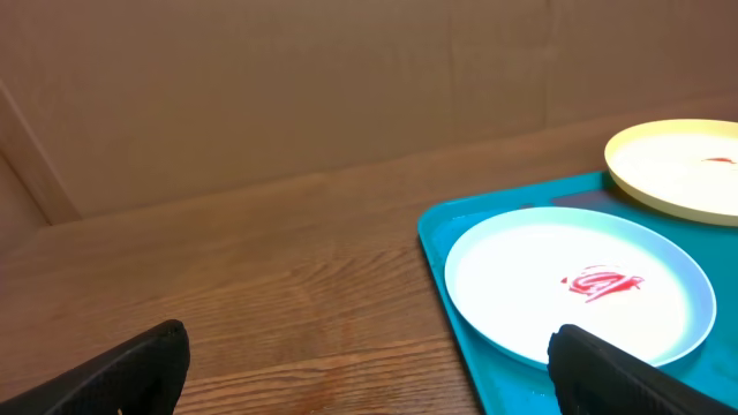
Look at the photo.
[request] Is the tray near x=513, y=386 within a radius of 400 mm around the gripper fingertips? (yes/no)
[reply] Yes.
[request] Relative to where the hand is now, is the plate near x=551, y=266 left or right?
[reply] The answer is right.
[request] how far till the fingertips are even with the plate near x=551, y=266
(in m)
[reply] Close to 0.200 m.
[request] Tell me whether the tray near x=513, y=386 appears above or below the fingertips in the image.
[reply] The tray near x=513, y=386 appears below the fingertips in the image.
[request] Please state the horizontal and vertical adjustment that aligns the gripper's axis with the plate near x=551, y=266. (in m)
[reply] Go 0.158 m to the right and 0.117 m down.
